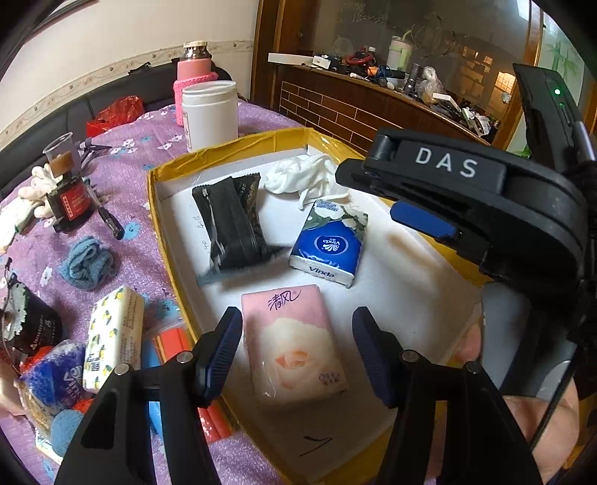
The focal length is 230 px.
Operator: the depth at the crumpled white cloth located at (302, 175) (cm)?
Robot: That's 22.0 cm.
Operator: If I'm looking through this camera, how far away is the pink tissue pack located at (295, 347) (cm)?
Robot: About 12.7 cm from the camera.
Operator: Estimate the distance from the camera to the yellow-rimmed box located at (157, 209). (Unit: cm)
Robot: Around 18.1 cm.
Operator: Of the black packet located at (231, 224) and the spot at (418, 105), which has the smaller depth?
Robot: The black packet located at (231, 224) is in front.
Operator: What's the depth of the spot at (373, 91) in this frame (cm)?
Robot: I'd say 67.3 cm.
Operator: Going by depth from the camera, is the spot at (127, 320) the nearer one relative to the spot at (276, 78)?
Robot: yes
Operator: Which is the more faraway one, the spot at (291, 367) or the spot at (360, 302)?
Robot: The spot at (360, 302).
